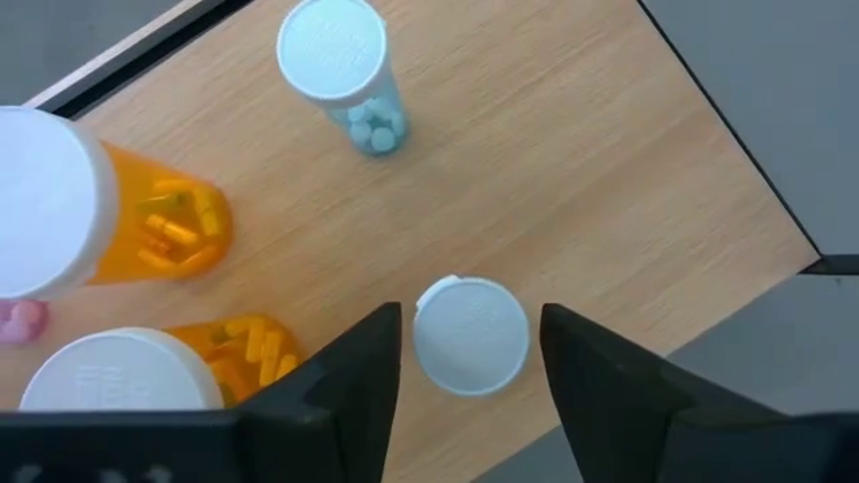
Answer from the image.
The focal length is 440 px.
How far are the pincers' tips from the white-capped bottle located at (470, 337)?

0.5 inches

